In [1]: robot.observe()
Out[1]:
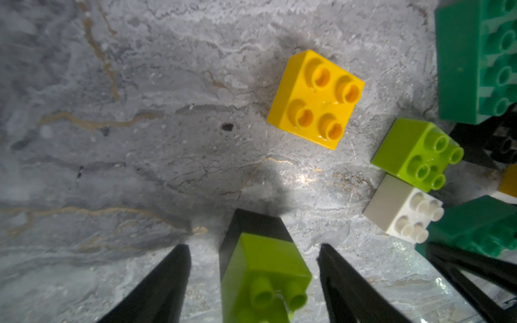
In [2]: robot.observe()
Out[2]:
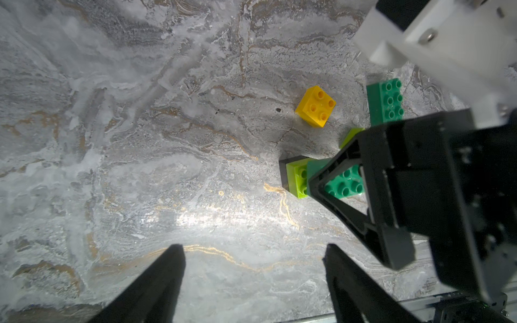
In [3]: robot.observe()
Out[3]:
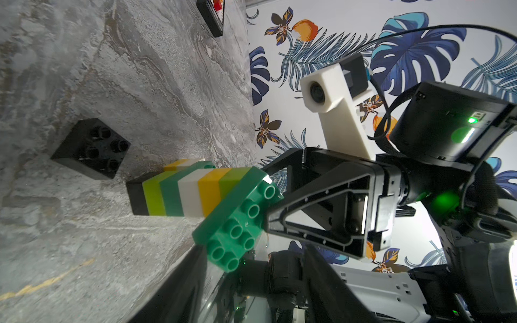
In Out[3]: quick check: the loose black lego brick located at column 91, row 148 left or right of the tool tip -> left
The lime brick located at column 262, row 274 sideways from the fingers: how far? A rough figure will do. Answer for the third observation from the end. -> right by 3 millimeters
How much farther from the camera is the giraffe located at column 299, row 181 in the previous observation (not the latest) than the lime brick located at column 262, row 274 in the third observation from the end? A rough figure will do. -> 116 millimeters
